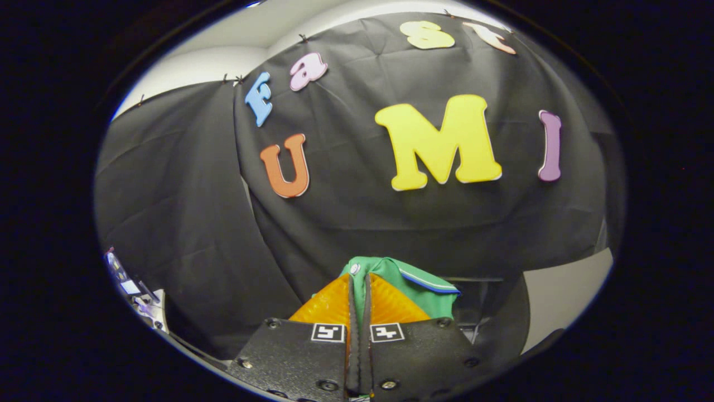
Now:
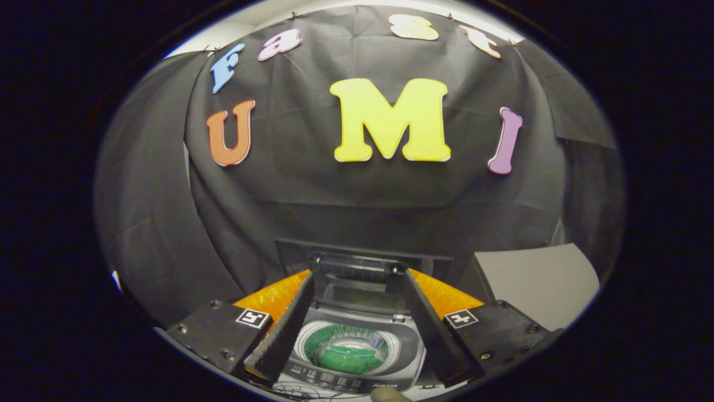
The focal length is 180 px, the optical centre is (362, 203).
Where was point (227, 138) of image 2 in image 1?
[285, 171]
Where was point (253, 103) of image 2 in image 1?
[303, 136]
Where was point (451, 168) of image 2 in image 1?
[503, 183]
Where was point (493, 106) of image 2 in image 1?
[532, 112]
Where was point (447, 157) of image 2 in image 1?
[499, 175]
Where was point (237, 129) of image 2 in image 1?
[293, 163]
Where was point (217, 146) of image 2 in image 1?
[277, 179]
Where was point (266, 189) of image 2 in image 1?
[331, 217]
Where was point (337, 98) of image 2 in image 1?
[384, 128]
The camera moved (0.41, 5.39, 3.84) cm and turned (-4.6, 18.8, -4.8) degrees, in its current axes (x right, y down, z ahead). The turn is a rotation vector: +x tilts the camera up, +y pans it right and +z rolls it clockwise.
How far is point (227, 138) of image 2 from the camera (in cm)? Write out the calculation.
In image 1: (285, 171)
Lens distortion: too large to triangulate
Depth ≈ 56.7 cm
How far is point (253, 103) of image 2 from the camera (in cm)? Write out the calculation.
In image 1: (303, 136)
Lens distortion: too large to triangulate
Depth ≈ 50.4 cm
